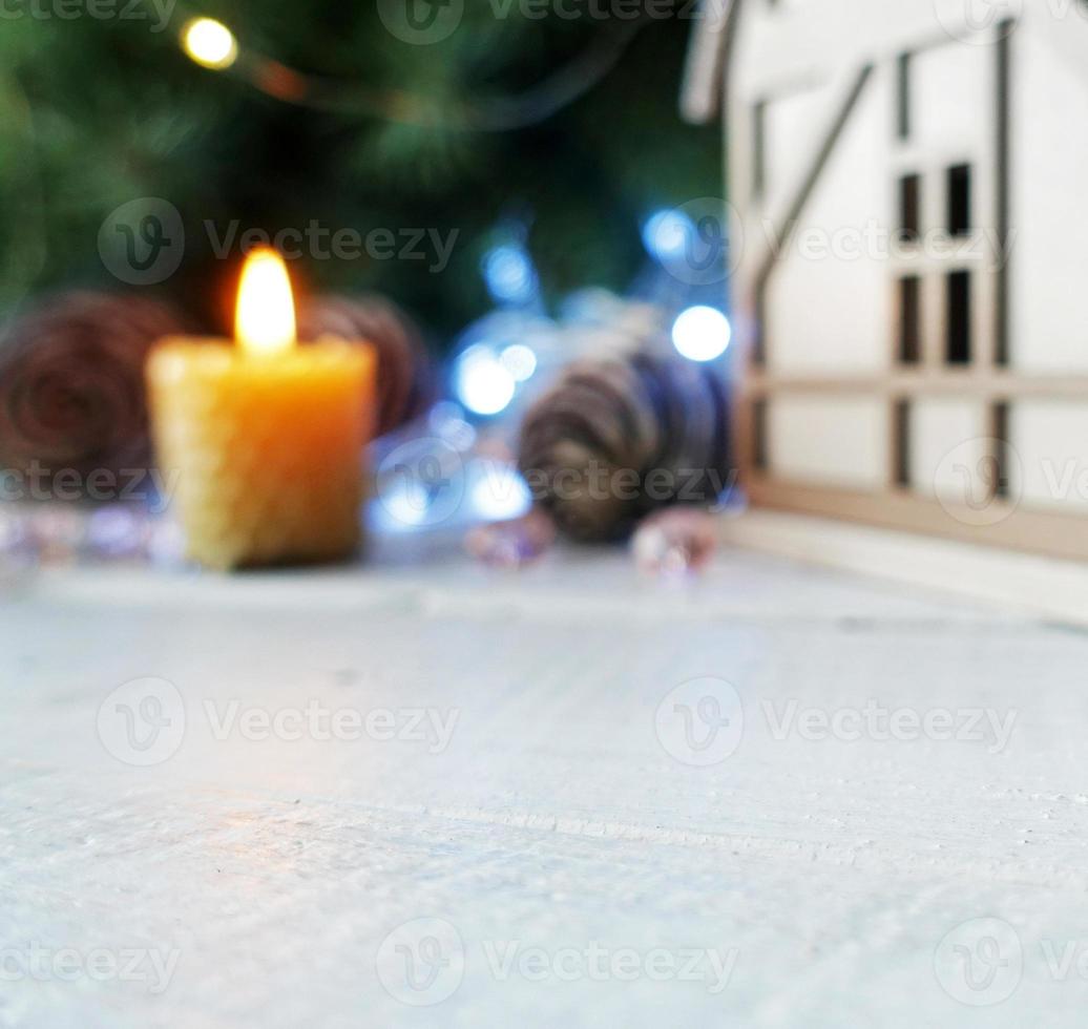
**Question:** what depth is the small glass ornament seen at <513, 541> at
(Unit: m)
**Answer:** I'd estimate 0.419 meters.

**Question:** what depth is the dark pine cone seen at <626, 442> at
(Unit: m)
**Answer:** I'd estimate 0.439 meters.

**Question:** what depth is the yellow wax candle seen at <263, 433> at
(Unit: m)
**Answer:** I'd estimate 0.414 meters.

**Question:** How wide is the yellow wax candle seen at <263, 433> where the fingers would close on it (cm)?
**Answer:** Just about 4.2 centimeters.

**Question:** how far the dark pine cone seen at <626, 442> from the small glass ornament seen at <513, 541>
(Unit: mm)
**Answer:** Just about 36 millimeters.

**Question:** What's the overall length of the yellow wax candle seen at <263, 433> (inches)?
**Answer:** Around 2.4 inches long.

